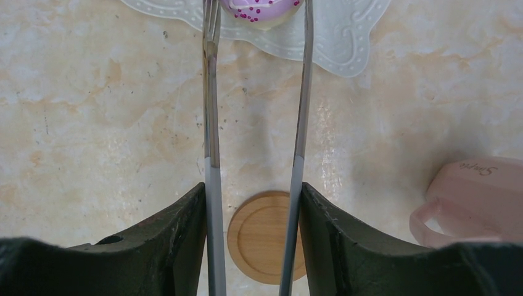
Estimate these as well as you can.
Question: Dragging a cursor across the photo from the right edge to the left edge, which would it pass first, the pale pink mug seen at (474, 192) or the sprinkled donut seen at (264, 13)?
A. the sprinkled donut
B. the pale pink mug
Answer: B

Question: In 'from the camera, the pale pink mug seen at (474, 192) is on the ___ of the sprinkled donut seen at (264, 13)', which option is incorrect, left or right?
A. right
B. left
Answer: B

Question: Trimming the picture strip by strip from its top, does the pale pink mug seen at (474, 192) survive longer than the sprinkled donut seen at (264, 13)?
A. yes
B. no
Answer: A

